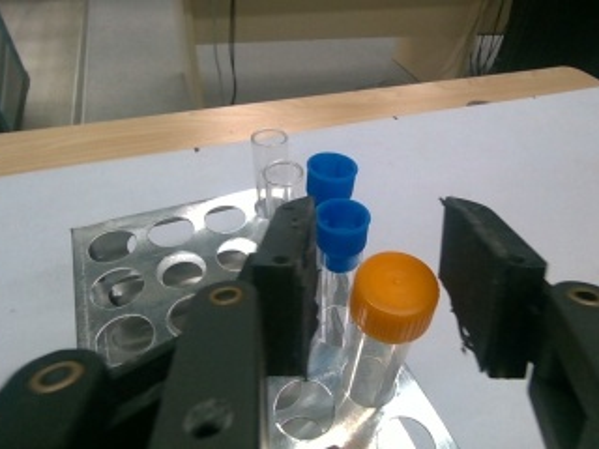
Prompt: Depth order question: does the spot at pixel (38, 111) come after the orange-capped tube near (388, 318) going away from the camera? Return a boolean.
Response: true

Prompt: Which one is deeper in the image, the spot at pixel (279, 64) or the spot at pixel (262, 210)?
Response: the spot at pixel (279, 64)

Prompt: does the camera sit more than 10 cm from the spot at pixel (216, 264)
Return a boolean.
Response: true

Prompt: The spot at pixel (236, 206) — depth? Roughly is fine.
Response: 20 cm

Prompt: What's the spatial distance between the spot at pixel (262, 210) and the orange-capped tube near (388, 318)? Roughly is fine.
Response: 11 cm

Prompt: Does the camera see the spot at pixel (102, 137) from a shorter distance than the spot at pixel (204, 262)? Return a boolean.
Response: false

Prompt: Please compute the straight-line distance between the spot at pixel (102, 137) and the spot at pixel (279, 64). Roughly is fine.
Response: 189 cm

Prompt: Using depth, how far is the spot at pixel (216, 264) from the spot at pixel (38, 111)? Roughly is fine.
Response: 189 cm

